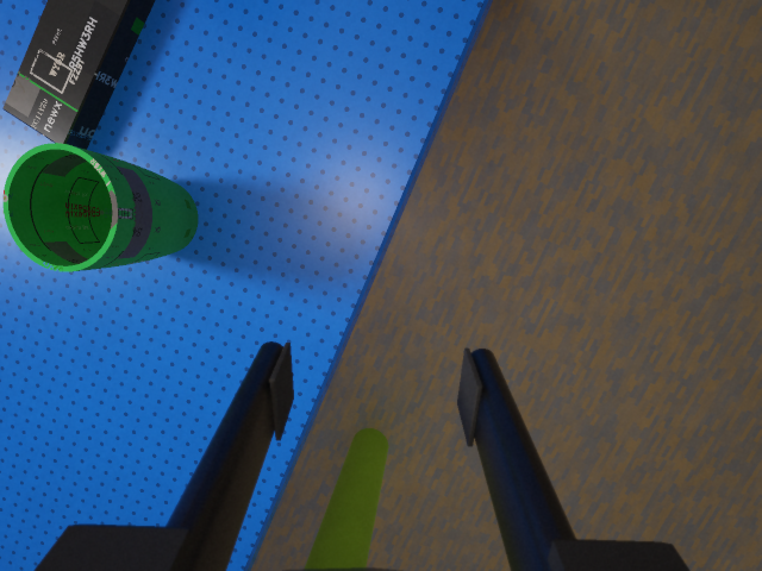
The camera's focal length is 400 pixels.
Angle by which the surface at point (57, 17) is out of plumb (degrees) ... 90
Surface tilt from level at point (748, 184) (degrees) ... 0
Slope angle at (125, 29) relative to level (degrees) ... 89
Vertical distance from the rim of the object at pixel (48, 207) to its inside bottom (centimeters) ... 6.4
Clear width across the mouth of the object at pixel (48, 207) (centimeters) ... 4.9
